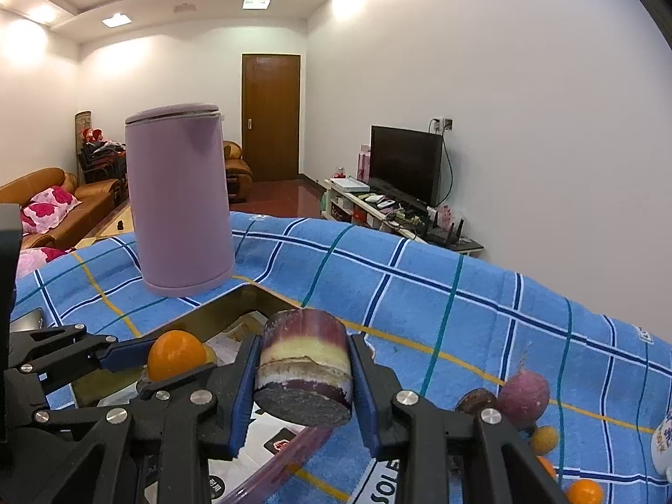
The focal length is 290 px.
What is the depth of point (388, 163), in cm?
188.9
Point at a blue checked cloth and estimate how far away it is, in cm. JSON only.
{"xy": [439, 283], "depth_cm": 29.4}
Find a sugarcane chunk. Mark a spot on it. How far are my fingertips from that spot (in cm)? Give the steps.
Where the fingertips would meet: pixel (304, 348), depth ≈ 12.9 cm
Sugarcane chunk: pixel (305, 367), depth ≈ 9.0 cm
Forward = object depth − fingertip depth = 9.0 − 12.9 = -3.9 cm
Right of the fingertips ≈ 0.0 cm
Down from the fingertips ≈ -0.4 cm
Distance = √(forward² + right² + down²) = √((-3.9)² + 0.0² + (-0.4)²) = 3.9 cm
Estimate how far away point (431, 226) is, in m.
1.46
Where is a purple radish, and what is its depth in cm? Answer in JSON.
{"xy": [524, 396], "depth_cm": 15.6}
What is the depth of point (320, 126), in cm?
342.5
